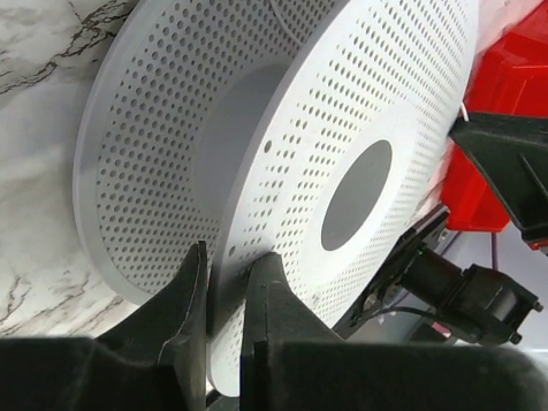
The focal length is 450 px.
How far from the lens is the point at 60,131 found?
0.155 metres

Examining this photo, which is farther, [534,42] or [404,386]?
[534,42]

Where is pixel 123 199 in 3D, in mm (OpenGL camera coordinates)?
(-63, 2, -186)

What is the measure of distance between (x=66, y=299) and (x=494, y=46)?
16.85 inches

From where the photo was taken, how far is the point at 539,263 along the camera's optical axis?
2.588 ft

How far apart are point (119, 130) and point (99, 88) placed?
0.064 feet

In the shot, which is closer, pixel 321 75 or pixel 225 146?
pixel 321 75

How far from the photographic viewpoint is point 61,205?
17.2 cm

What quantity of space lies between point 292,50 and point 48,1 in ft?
0.378

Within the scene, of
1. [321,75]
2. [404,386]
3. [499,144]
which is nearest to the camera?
[404,386]

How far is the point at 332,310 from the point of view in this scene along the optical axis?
0.243m

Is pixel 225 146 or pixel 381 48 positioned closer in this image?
pixel 381 48

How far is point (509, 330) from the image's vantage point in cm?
50.3

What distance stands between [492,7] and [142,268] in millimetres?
361

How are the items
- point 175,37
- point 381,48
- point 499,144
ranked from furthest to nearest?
point 499,144 > point 175,37 > point 381,48

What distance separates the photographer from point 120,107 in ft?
0.537

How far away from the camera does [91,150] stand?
6.42 inches

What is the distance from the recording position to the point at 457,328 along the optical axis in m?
0.531

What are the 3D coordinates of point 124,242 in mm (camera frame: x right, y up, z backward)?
(-66, -16, -197)

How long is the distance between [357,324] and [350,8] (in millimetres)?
521

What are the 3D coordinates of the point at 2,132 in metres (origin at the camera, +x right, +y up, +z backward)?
(-0.088, 0.024, -0.141)

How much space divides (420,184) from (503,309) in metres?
0.335

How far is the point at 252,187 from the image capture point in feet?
0.385
